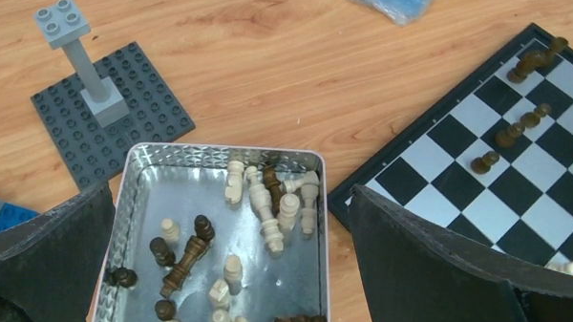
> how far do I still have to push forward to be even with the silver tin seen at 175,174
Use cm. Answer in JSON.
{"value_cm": 14.8}
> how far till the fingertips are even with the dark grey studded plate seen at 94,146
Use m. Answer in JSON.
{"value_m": 0.175}
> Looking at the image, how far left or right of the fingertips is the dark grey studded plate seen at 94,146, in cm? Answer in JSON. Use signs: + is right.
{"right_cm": -13.8}
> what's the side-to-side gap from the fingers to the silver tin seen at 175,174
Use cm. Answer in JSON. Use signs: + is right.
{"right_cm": -5.6}
